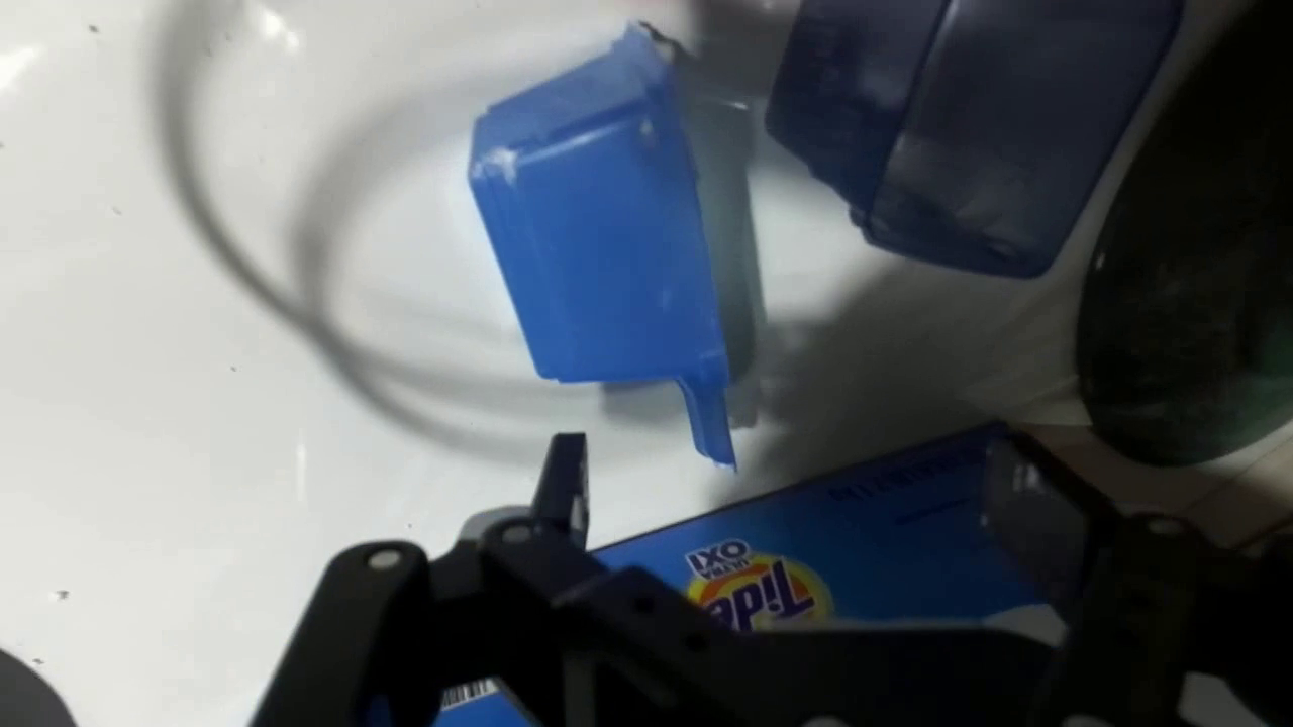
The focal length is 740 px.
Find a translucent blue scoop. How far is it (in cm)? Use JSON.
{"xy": [581, 158], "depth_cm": 14.8}
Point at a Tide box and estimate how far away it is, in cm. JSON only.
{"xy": [860, 546], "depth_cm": 25.6}
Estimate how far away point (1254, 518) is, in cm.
39.8
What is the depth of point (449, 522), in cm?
24.1
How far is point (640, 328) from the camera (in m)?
0.17
